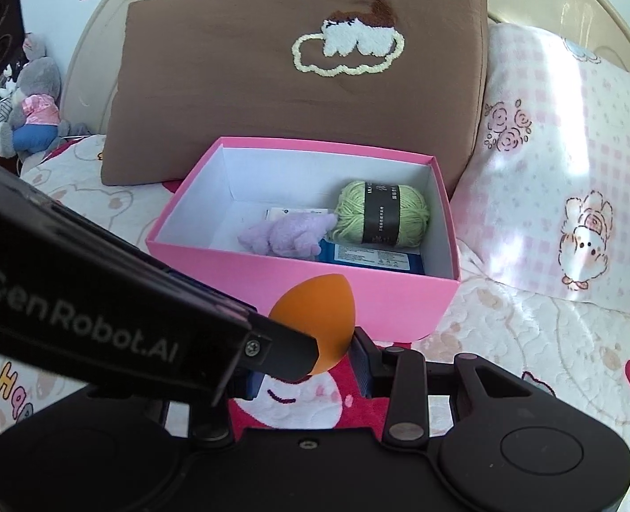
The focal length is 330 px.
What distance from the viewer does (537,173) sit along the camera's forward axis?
1.162 feet

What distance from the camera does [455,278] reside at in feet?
0.863

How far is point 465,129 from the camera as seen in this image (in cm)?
39.6

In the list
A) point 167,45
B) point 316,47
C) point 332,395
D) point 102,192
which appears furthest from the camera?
point 102,192

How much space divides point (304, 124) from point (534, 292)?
1.269ft

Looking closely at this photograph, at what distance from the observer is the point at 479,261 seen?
0.392 meters

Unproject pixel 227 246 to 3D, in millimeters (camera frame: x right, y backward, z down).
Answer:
(-113, -421, -13)

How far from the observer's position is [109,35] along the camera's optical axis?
22.39 inches

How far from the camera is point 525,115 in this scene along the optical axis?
34.4cm

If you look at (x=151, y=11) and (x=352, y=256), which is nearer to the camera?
(x=352, y=256)

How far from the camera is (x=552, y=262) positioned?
353mm

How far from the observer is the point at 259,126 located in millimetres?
439

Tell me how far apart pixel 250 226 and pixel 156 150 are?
219 mm

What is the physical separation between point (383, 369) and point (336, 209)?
0.337 metres

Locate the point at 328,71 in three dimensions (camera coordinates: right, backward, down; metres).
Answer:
(0.020, -0.390, -0.243)

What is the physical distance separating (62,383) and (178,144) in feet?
1.255

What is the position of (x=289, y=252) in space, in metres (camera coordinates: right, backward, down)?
(-0.027, -0.345, -0.004)

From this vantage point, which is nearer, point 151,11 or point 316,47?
point 316,47

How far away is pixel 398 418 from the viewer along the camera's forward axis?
6.1 centimetres

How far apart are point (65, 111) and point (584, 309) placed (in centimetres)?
136.7

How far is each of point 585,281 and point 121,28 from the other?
1.039m

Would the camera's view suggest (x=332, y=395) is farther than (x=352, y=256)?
No

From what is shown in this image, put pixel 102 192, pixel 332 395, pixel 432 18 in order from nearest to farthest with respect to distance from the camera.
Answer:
1. pixel 332 395
2. pixel 432 18
3. pixel 102 192
